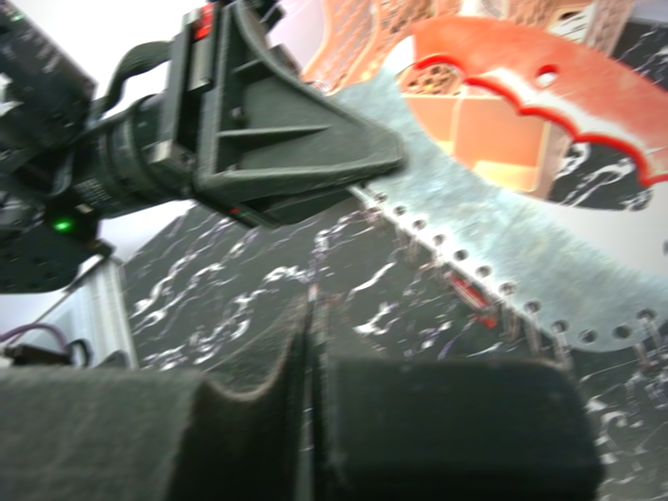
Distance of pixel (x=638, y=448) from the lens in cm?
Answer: 26.4 cm
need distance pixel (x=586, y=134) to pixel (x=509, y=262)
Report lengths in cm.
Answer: 4.9 cm
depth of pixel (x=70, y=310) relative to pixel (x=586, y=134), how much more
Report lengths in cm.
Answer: 51.9 cm
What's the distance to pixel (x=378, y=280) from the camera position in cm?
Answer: 42.4 cm
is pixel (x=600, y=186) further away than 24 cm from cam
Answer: yes
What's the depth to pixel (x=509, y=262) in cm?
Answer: 14.2 cm
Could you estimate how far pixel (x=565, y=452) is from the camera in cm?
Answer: 3.0 cm
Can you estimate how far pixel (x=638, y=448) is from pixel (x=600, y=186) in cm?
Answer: 22.1 cm
